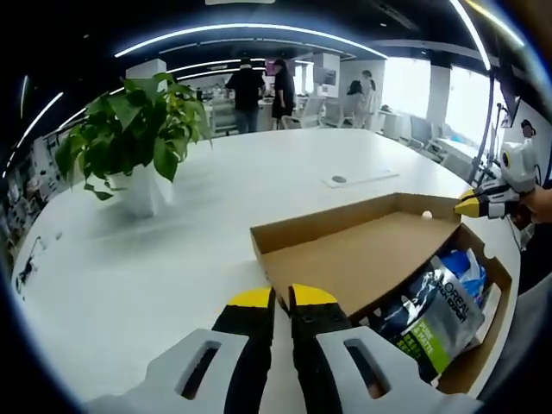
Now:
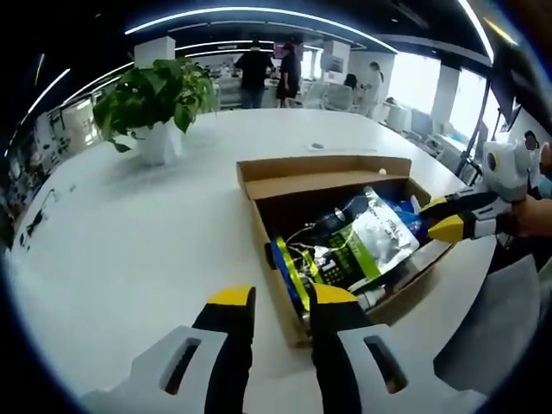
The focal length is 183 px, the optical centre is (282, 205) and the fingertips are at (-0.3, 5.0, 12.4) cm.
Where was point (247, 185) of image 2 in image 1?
[265, 258]
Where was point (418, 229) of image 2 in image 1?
[481, 297]
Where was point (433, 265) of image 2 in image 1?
[491, 329]
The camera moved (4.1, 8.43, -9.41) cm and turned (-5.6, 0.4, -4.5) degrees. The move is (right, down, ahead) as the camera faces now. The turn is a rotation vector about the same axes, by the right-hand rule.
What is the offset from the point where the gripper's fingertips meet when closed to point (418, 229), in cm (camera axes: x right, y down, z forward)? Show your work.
In image 1: (481, 297)
Lens distortion: too large to triangulate
Depth ≈ 20.0 cm
Right of the camera ≈ 18.9 cm
Down from the camera ≈ 3.3 cm
Offset = (right, down, depth) - fingertips = (18.9, 3.3, 20.0) - (-0.3, 5.0, 12.4) = (19.2, -1.7, 7.6) cm
Between the fingers? no
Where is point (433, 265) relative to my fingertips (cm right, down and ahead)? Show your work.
In image 1: (491, 329)
Lens distortion: too large to triangulate
Depth ≈ 17.0 cm
Right of the camera ≈ 19.9 cm
Down from the camera ≈ 7.9 cm
Offset = (right, down, depth) - fingertips = (19.9, 7.9, 17.0) - (-0.3, 5.0, 12.4) = (20.2, 2.9, 4.6) cm
Between the fingers? no
